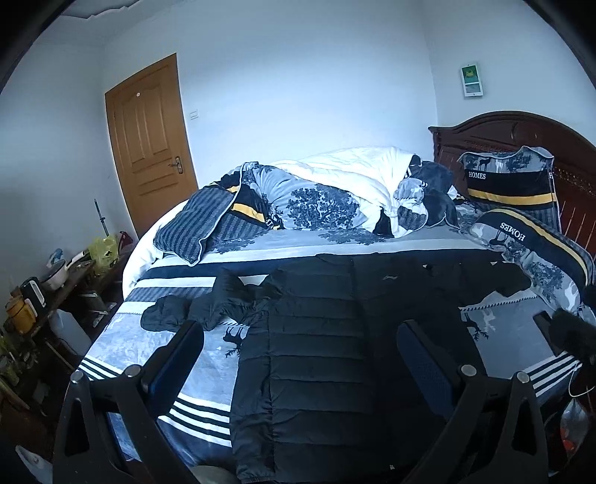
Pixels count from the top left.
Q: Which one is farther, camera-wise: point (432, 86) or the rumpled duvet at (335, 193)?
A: point (432, 86)
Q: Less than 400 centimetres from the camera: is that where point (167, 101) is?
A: yes
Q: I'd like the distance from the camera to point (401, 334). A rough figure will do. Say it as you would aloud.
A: ten centimetres
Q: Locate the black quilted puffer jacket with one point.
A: (328, 343)
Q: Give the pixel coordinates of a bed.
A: (214, 378)
